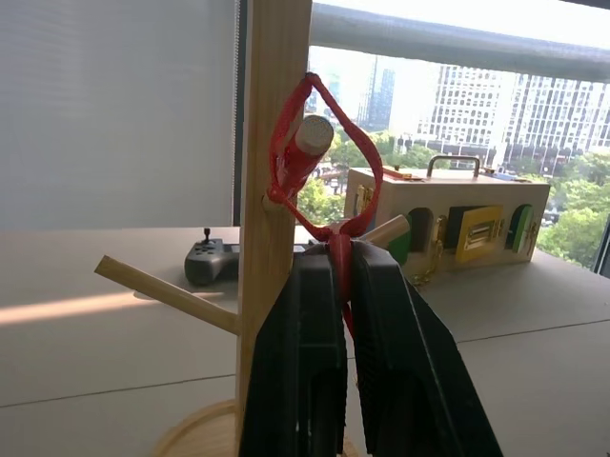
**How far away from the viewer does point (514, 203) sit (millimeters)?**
562 mm

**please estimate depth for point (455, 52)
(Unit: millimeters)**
986 mm

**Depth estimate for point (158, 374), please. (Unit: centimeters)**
29 cm

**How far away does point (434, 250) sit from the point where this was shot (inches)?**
21 in

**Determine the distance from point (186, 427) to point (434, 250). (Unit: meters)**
0.40 m

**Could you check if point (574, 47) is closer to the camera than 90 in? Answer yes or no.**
Yes

